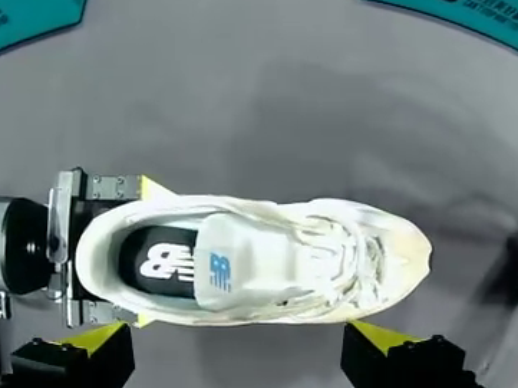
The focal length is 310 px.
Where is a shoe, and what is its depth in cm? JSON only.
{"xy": [260, 263], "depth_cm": 20.1}
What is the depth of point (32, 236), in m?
0.180
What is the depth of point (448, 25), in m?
0.294
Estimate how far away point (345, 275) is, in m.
0.200
